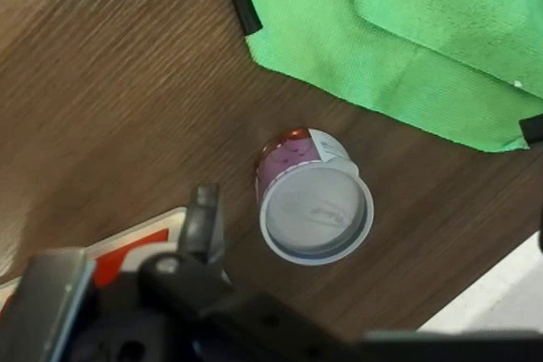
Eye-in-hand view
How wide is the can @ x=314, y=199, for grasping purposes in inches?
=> 2.5
